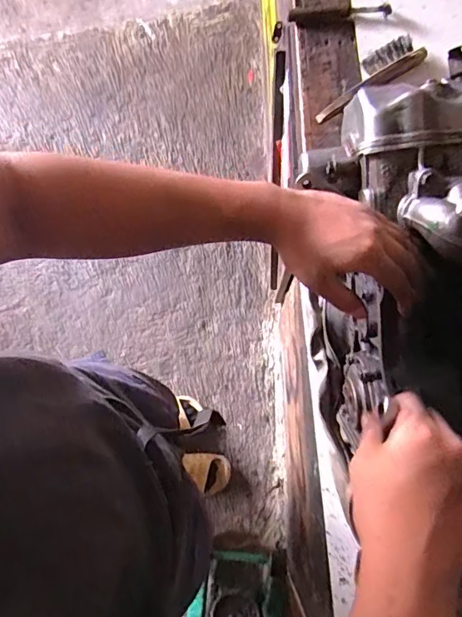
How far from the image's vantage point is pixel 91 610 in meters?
0.26

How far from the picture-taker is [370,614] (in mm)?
268

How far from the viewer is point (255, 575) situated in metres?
1.20

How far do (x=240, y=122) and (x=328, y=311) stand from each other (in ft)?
3.31

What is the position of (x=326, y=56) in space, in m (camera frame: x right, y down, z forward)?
(0.163, -0.430, 0.800)

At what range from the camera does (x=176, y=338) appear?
1373 millimetres

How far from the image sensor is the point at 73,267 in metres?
1.47

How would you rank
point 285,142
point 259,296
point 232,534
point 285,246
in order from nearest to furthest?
point 285,246 < point 285,142 < point 232,534 < point 259,296

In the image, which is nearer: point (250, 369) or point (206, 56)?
point (250, 369)

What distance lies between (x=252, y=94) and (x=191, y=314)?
2.455 feet

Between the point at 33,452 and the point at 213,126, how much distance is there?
1.40 m

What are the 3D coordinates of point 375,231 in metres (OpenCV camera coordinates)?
(0.119, -0.063, 0.387)

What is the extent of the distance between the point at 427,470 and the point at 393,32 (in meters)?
0.76

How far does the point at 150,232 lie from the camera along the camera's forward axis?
0.38 metres

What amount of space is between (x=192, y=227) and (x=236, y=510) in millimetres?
1057

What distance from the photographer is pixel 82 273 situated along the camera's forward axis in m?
1.47

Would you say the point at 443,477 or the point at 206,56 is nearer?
the point at 443,477

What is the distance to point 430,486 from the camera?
0.28 metres

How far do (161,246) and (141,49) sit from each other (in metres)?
1.44

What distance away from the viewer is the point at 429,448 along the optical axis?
0.28m

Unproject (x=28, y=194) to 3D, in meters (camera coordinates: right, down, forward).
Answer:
(-0.142, -0.080, 0.328)

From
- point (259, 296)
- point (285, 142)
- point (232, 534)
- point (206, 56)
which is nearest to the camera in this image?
point (285, 142)
